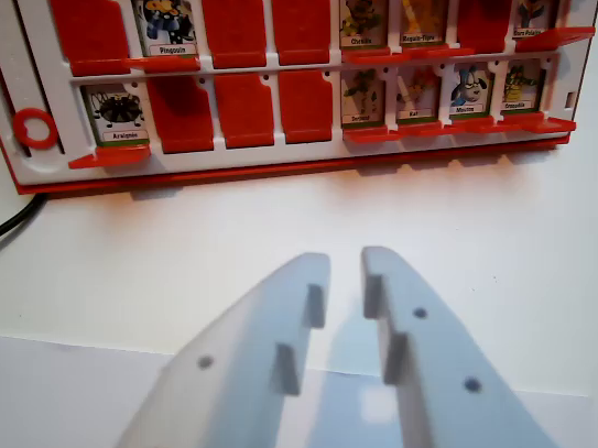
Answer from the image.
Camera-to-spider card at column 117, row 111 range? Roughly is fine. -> Approximately 192 mm.
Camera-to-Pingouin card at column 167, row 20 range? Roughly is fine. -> Approximately 177 mm.
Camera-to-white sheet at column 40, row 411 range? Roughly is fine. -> Approximately 177 mm.
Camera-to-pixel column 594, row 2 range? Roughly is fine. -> Approximately 190 mm.
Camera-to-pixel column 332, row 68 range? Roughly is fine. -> Approximately 193 mm.
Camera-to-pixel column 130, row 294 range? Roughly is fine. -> Approximately 196 mm.
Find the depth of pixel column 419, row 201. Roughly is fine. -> Approximately 217 mm.
